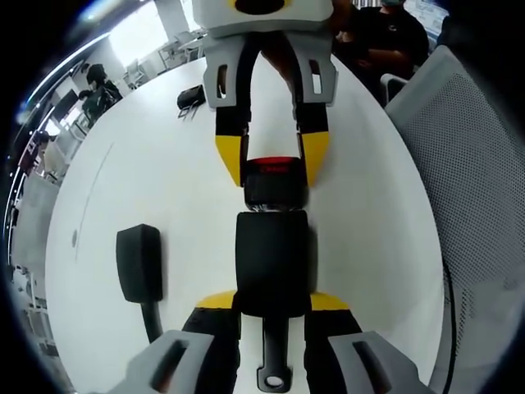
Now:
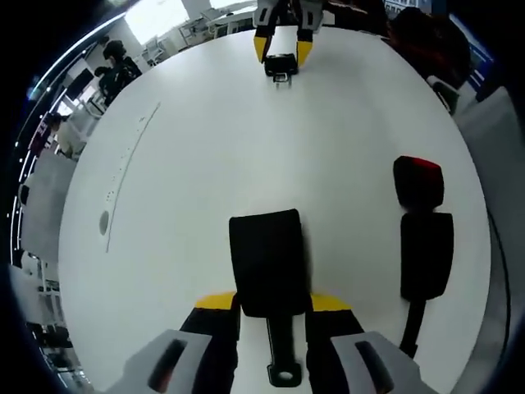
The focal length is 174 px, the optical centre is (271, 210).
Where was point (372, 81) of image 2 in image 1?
[280, 89]
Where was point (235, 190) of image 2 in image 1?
[138, 207]
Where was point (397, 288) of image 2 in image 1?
hidden
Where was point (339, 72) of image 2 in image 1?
hidden
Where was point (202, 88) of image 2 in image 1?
[142, 123]
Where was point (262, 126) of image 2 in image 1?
[163, 155]
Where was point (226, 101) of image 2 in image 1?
[151, 135]
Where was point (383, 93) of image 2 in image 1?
[286, 98]
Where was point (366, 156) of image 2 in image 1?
hidden
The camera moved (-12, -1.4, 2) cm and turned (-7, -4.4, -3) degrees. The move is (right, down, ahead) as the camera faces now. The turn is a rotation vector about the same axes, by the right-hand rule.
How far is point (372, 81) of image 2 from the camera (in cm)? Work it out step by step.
Match in image 1: (280, 89)
Lens distortion: too large to triangulate
Depth by eye ≈ 18.5 cm
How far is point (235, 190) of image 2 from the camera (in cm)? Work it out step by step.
Match in image 1: (138, 207)
Lens distortion: too large to triangulate
Depth by eye ≈ 16.3 cm
